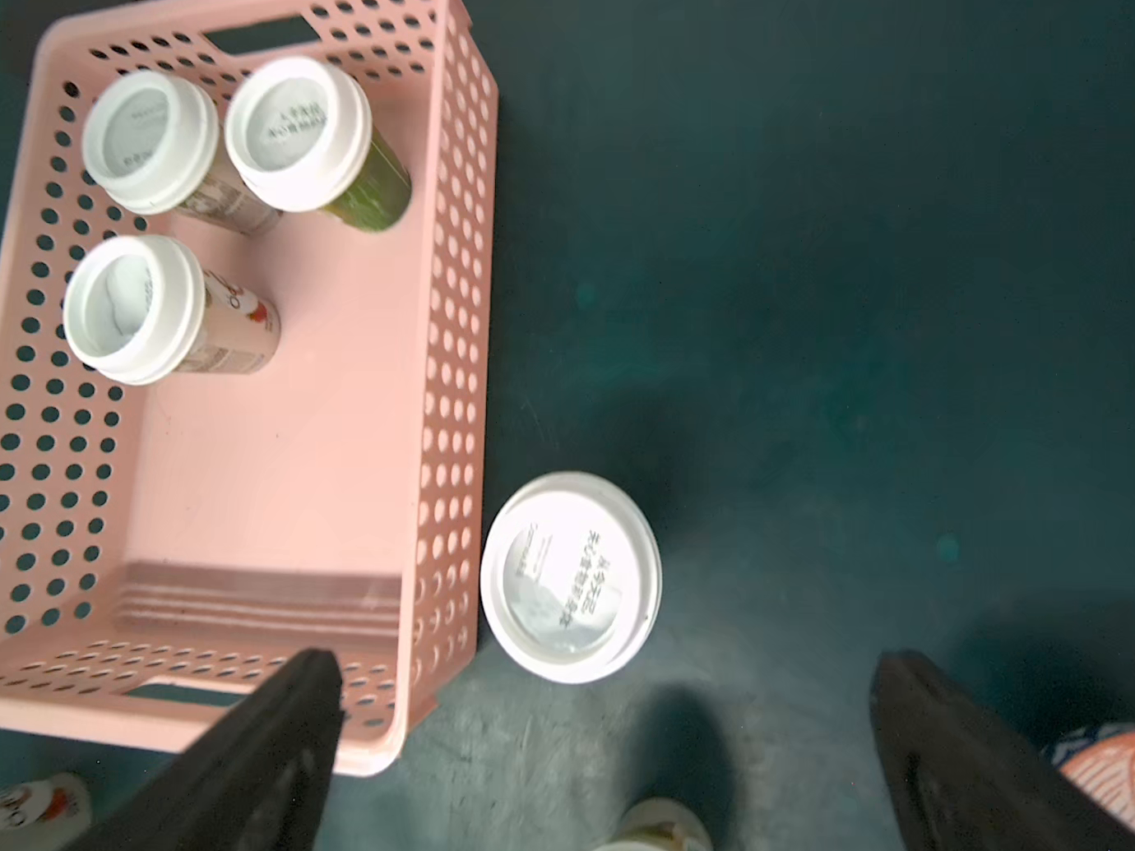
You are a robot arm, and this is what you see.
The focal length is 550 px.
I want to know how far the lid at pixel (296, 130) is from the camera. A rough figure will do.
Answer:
About 29 centimetres.
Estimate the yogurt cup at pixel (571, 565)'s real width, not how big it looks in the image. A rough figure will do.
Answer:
About 7 centimetres.
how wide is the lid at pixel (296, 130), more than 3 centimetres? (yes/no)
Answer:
Yes.
